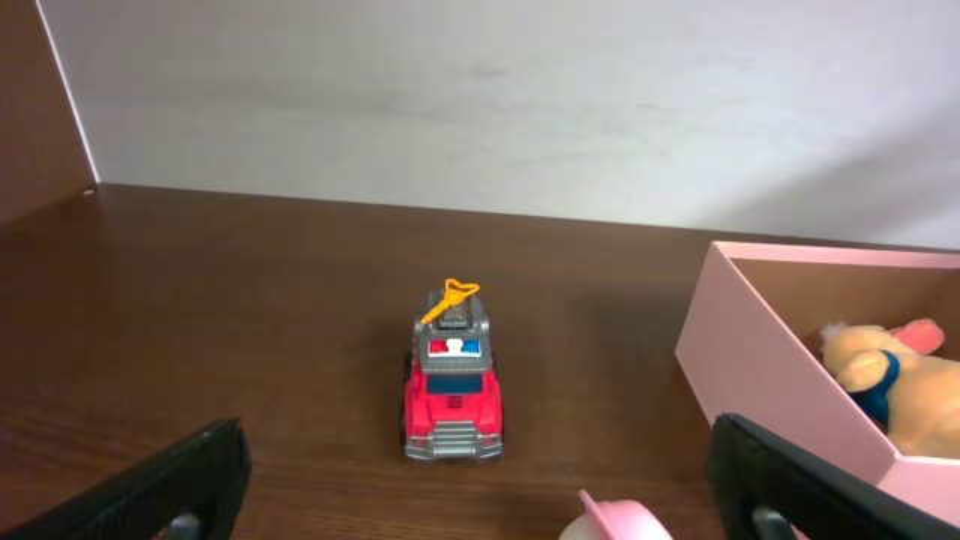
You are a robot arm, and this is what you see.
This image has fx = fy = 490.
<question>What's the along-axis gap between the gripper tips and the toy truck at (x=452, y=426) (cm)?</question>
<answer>I'd say 13.9 cm.</answer>
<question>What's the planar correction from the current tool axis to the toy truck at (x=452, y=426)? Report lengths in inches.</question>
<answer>It's 0.7 in to the left and 5.1 in down.</answer>
